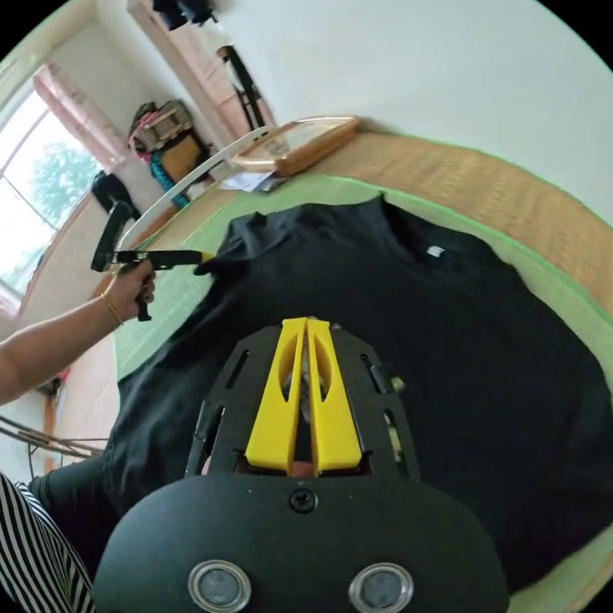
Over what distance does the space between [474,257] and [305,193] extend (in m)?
0.569

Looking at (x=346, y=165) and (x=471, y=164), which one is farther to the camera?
(x=346, y=165)

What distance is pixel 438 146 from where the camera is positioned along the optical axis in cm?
64.5

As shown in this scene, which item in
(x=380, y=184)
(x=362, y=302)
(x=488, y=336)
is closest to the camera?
(x=488, y=336)

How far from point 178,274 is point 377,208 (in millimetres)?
707

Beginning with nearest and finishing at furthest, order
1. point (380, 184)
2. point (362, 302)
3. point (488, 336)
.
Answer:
point (488, 336) < point (362, 302) < point (380, 184)

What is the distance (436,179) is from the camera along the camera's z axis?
55.7cm

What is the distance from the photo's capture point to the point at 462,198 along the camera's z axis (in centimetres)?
49.1

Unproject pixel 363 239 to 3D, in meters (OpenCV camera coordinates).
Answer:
(0.134, -0.158, 0.508)

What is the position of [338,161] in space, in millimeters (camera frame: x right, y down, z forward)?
(127, -570, 781)

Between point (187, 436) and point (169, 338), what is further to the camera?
point (169, 338)

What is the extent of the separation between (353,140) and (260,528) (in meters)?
1.157

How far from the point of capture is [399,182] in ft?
1.975

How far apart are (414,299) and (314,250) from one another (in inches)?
10.88

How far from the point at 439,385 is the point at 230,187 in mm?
1154

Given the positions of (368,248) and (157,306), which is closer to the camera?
(368,248)

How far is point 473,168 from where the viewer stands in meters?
0.530

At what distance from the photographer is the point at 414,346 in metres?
0.355

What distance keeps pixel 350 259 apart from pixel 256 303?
0.803 feet

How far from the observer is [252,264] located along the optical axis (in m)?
0.616

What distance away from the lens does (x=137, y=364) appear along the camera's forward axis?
0.596m

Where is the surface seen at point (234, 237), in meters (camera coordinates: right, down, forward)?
(-0.248, -0.242, 0.735)

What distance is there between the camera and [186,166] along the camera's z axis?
244.1 cm
